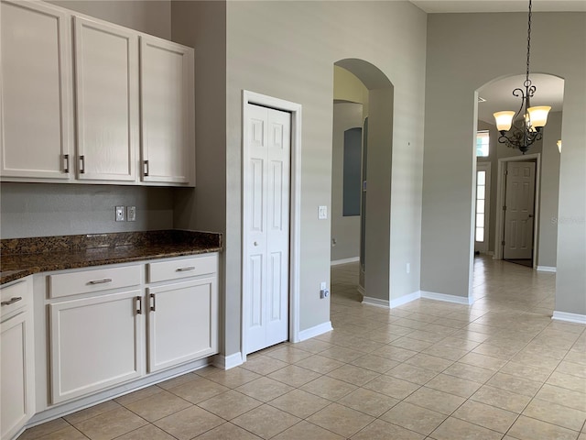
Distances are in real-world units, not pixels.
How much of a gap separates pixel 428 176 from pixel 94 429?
464 cm

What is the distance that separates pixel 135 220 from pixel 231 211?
2.62 ft

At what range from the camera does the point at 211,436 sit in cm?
246

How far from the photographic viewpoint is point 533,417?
271cm

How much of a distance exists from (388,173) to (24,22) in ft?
12.5

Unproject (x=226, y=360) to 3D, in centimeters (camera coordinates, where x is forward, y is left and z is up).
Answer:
(339, 50, -106)

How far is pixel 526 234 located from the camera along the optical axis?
9586 mm

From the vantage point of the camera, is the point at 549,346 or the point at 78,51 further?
the point at 549,346

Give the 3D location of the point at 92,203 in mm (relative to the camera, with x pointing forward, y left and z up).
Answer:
(3266, 1457, 123)

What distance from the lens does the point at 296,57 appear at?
383 centimetres

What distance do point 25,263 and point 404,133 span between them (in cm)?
424

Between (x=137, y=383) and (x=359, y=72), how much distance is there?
3.82 meters

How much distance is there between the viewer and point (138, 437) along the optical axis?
244 cm

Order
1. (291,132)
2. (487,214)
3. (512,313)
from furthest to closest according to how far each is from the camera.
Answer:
(487,214)
(512,313)
(291,132)

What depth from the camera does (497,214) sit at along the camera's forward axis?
9609 millimetres

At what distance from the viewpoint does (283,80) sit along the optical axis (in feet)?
12.3

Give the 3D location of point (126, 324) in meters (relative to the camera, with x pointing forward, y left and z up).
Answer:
(2.84, 1.05, -0.66)

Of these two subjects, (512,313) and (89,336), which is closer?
(89,336)

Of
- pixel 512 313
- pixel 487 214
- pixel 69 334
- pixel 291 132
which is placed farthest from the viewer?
pixel 487 214

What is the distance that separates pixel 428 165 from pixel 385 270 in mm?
1509

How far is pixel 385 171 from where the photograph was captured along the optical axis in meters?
5.29

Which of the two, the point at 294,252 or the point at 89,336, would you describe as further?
the point at 294,252

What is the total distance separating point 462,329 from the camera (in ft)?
14.7
